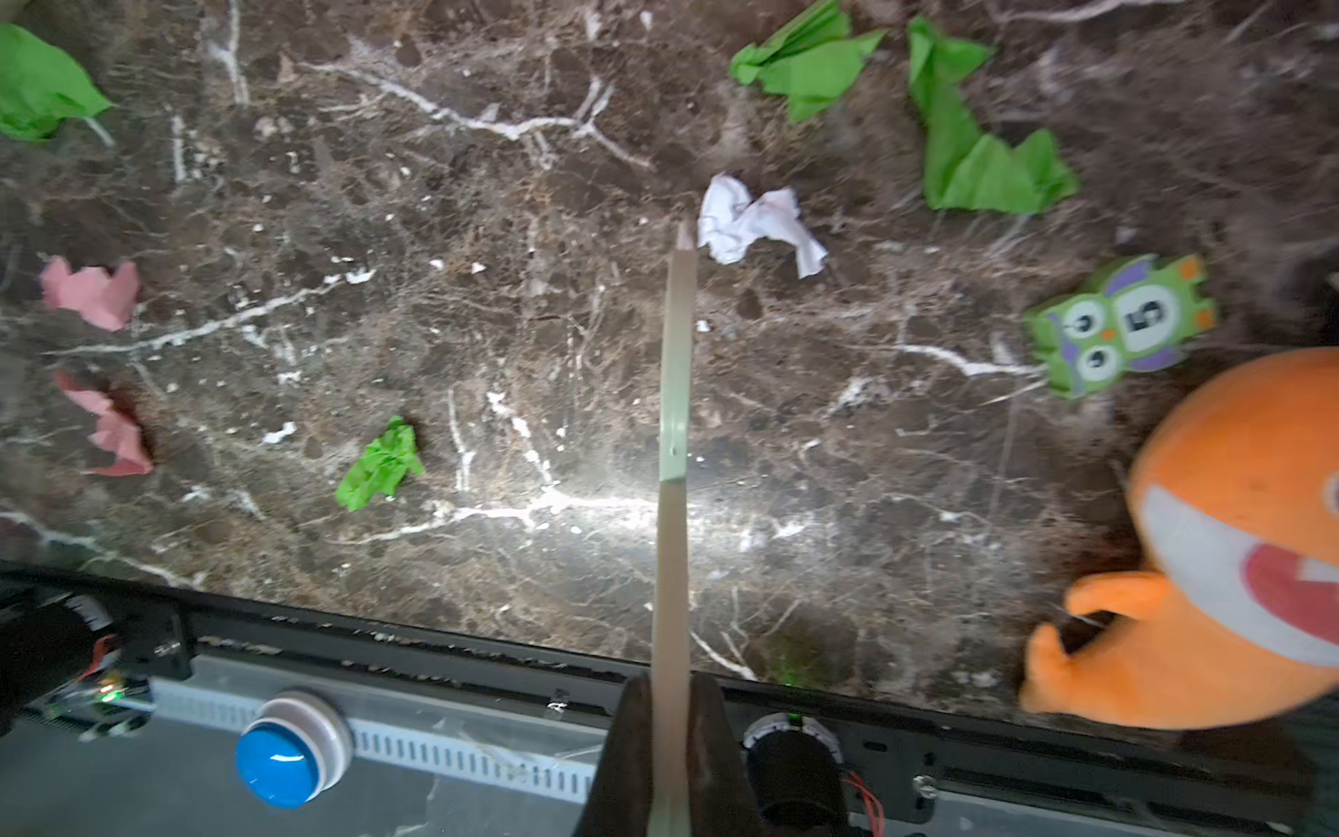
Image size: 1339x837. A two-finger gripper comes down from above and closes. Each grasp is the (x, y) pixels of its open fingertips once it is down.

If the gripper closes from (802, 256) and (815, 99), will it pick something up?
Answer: No

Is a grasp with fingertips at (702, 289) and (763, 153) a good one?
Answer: Yes

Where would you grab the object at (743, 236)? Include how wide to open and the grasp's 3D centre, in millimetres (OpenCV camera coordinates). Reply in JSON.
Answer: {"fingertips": [[751, 282], [775, 172]], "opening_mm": 56, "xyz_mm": [56, -109, 265]}

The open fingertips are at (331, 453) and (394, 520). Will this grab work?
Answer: Yes

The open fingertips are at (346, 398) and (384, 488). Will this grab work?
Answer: No

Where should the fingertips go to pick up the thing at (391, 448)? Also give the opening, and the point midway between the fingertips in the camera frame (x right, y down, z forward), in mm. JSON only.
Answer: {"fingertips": [[354, 434], [414, 506]], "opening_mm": 63, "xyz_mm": [-202, 24, 338]}

